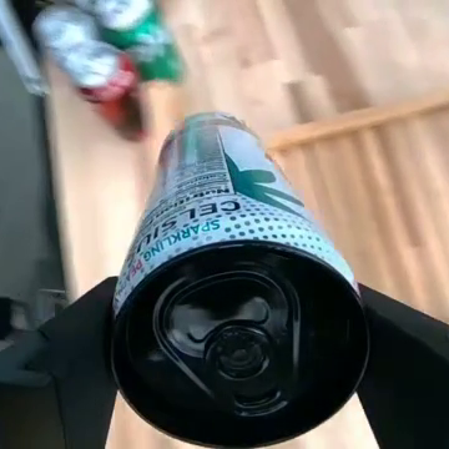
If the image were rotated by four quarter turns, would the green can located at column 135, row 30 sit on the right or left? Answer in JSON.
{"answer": "left"}
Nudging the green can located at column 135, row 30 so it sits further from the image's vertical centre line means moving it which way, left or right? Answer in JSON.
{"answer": "left"}
